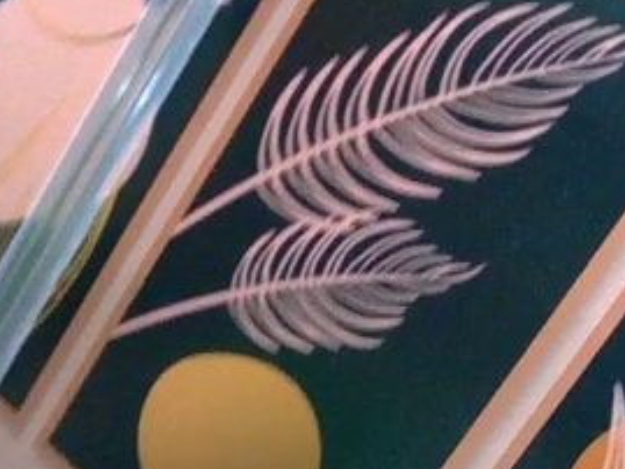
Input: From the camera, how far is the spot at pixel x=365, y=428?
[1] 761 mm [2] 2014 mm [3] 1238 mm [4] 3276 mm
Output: 1
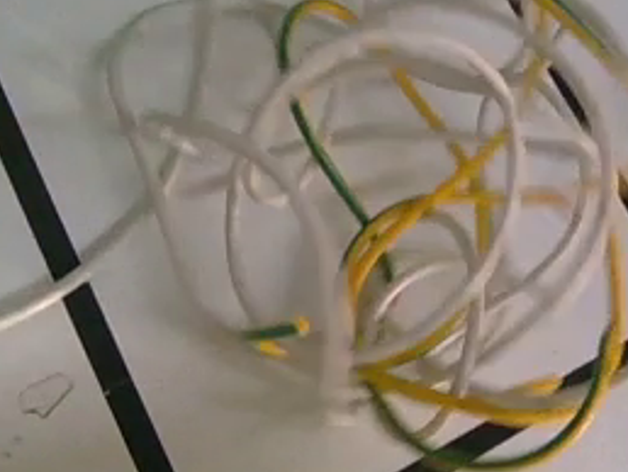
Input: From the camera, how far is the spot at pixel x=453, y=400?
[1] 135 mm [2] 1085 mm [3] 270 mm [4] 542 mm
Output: 1
